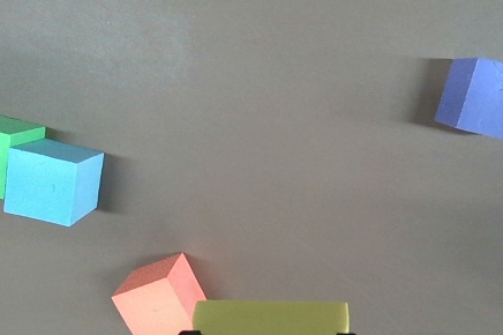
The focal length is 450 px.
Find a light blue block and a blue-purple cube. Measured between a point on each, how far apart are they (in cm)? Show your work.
Light blue block: at (52, 185), depth ≈ 38.8 cm
Blue-purple cube: at (490, 95), depth ≈ 37.5 cm
Difference in the image plane ≈ 38.4 cm
Depth difference = 38.8 − 37.5 = 1.3 cm
Total distance = √(difference in the image plane² + depth difference²) = √(38.4² + 1.3²) = 38.4 cm
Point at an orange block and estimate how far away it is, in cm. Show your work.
Pixel: (157, 297)
Edge pixels: (124, 319), (198, 283)
Span in the image = √((198 − 124)² + (319 − 283)²) = 82 px
Actual span ≈ 7.9 cm
Depth = focal length × actual span ÷ span in the image = 450 × 7.9 ÷ 82 = 43.4 cm
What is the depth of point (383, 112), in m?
0.437
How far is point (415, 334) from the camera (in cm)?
50.6
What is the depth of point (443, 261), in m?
0.482
